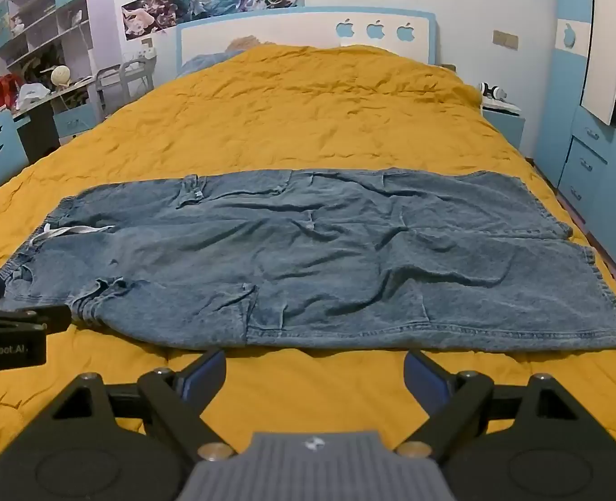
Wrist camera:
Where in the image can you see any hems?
[591, 268]
